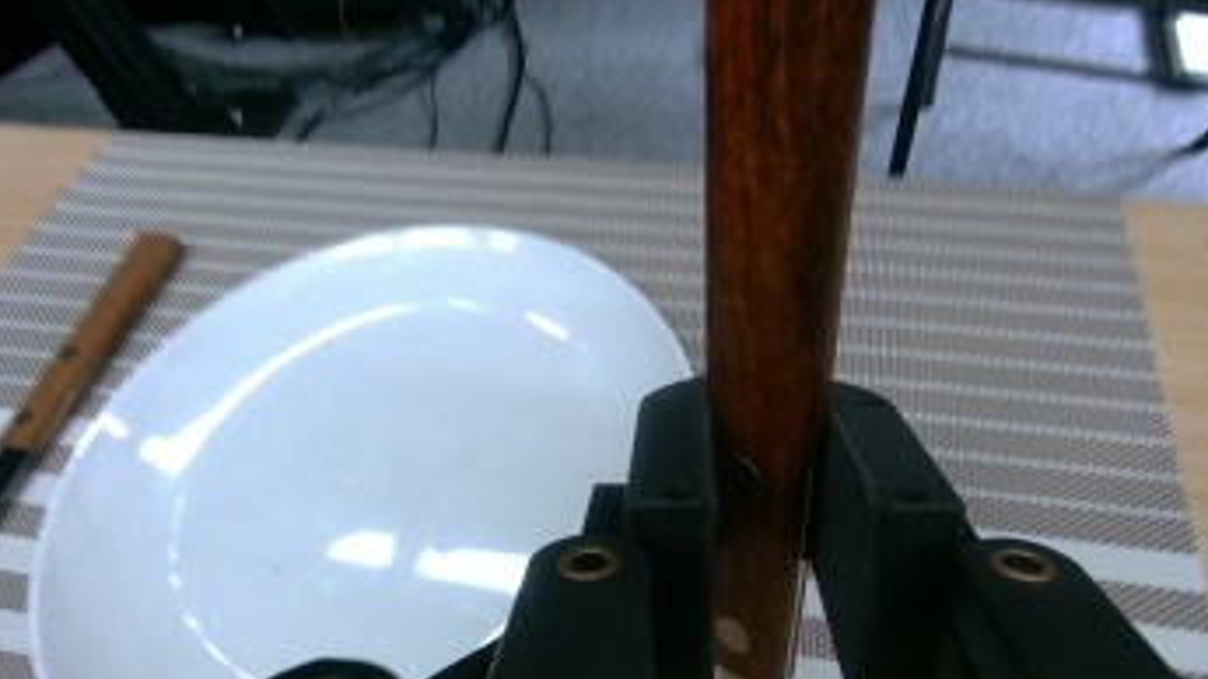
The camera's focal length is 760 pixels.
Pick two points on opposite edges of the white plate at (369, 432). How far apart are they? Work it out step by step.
Actual size: about 20.1 cm
Opposite edges: (32, 636), (655, 316)
Size in pixels = sqrt((655 - 32)^2 + (636 - 316)^2) = 700 px
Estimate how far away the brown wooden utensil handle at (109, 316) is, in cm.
28.5
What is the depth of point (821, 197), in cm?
7.2
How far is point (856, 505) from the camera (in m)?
0.08
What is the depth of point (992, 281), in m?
0.27
